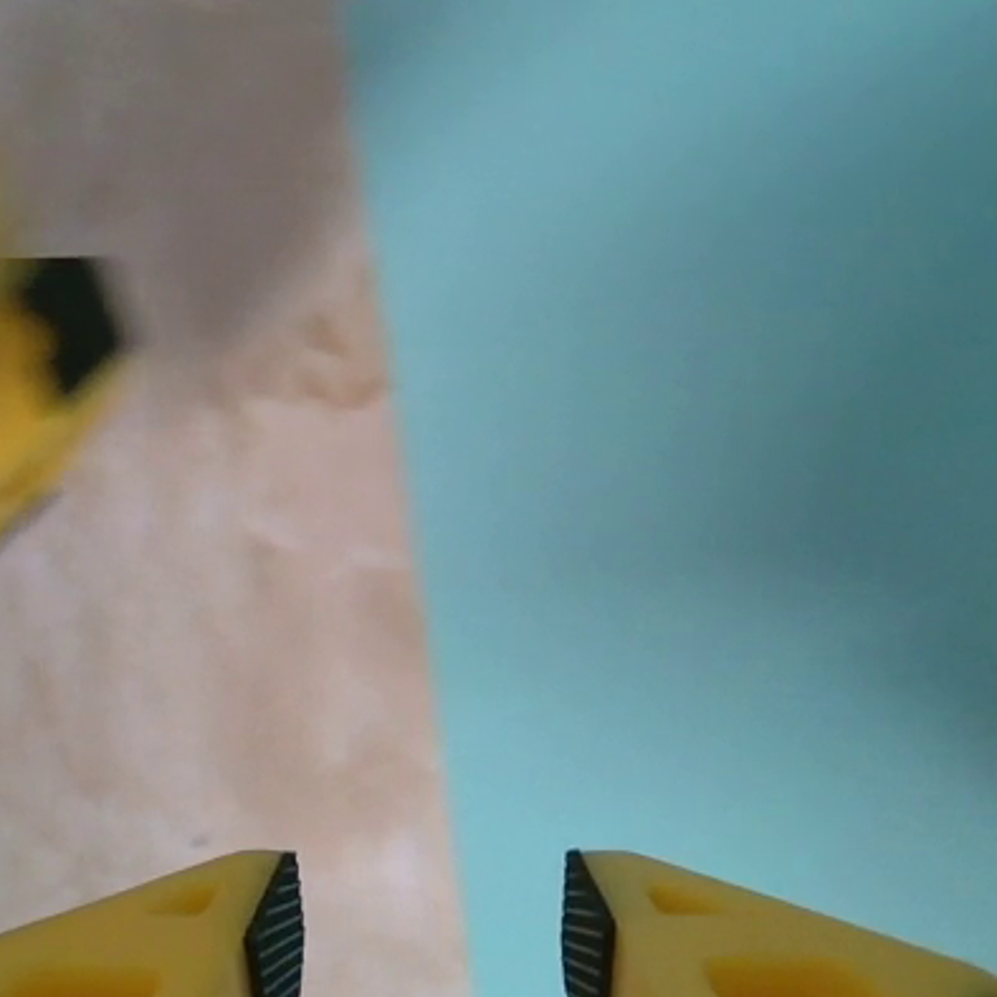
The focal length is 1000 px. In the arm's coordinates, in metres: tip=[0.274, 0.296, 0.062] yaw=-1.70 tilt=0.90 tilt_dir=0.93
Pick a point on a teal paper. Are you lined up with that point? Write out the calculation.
Teal paper: pixel (735, 180)
Going straight down, the gripper lands at: (738, 774)
Gap right in the picture: about -0.001 m
Gap up in the picture: about 0.077 m
Picture right, in the arm's axes = (cos(yaw), sin(yaw)) = (cos(-1.70), sin(-1.70)) = (-0.129, -0.992)
Picture up, in the arm's axes = (-sin(yaw), cos(yaw)) = (0.992, -0.129)
Move = gap right * picture right + gap up * picture up = -0.001 * (-0.129, -0.992) + 0.077 * (0.992, -0.129) = (0.077, -0.009) m
Goal = tip + move = (0.274, 0.296) + (0.077, -0.009) = (0.351, 0.287) m
Distance to move = sqrt(0.077^2 + (-0.009)^2) = 0.078 m
Lined up (within 0.02 m)? 0.078 >= 0.02, so no
